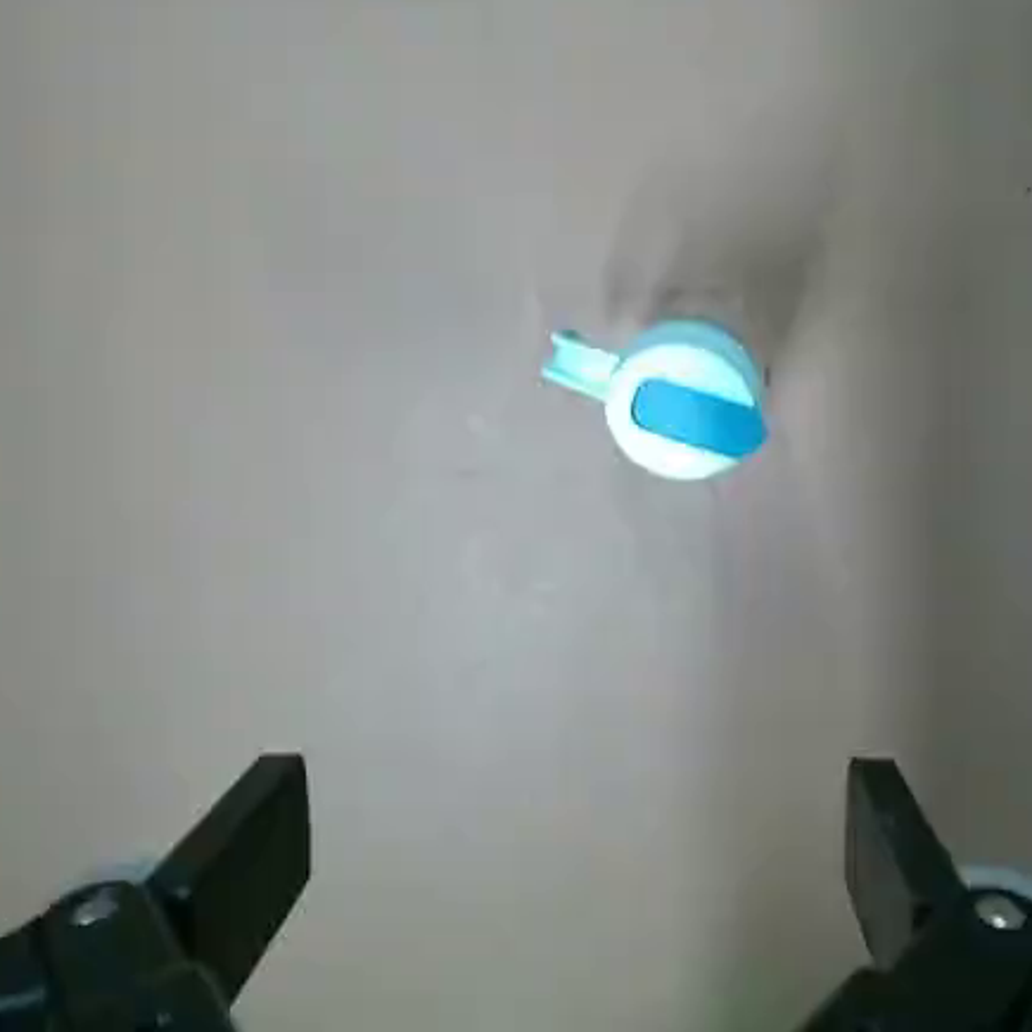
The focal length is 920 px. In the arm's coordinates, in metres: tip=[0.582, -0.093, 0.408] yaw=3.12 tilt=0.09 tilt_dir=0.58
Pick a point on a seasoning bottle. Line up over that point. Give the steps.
Seasoning bottle: at (682, 397)
Spot straight below the gripper: (679, 440)
Offset right in the image ≈ 0.009 m
Offset up in the image ≈ 0.044 m
Image right, in the arm's axes = (cos(yaw), sin(yaw)) = (cos(3.12), sin(3.12)) = (-1.000, 0.022)
Image up, in the arm's axes = (-sin(yaw), cos(yaw)) = (-0.022, -1.000)
Move = offset right * image right + offset up * image up = 0.009 * (-1.000, 0.022) + 0.044 * (-0.022, -1.000) = (-0.010, -0.044) m
Target = tip + move = (0.582, -0.093) + (-0.010, -0.044) = (0.572, -0.137) m
Distance to move = sqrt((-0.010)^2 + (-0.044)^2) = 0.045 m
Lined up before moving (within 0.02 m)? 0.045 >= 0.02, so no
